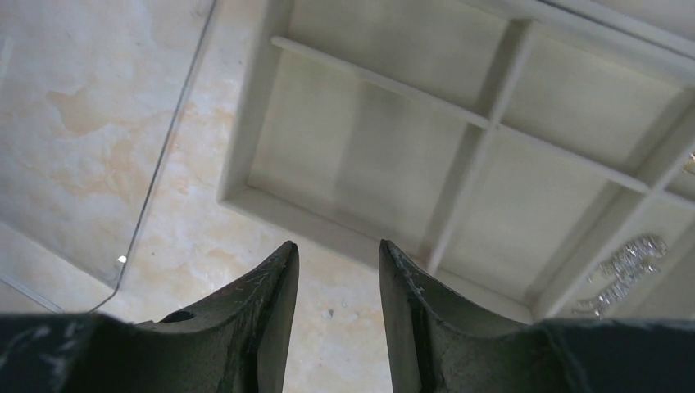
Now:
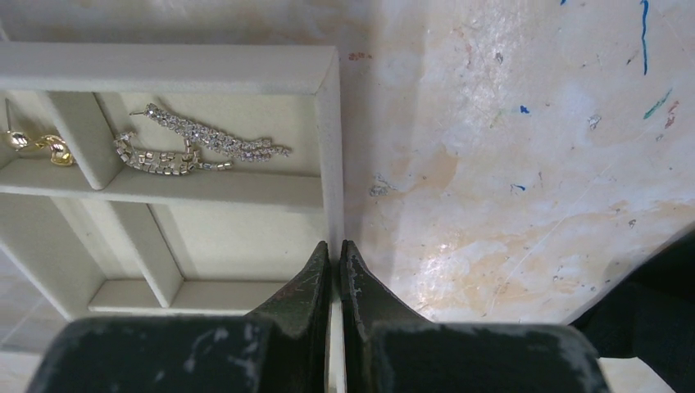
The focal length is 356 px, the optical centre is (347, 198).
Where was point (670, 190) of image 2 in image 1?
out of view
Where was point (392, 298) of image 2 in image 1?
on the gripper
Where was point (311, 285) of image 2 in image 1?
on the gripper
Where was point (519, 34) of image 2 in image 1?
out of view
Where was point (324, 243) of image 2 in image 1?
on the gripper
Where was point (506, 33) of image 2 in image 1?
out of view
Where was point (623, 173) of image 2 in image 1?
out of view
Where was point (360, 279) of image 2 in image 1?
on the gripper
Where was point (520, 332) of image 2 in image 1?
on the gripper
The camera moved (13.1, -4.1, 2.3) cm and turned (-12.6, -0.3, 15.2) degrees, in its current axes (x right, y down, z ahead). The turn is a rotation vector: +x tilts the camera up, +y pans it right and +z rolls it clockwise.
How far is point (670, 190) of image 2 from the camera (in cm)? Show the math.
Same point in image 1: out of view, so can't triangulate
Depth ≈ 14.0 cm
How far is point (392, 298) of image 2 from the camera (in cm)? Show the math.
Same point in image 1: it moves with the camera, so can't triangulate
Depth ≈ 8.8 cm
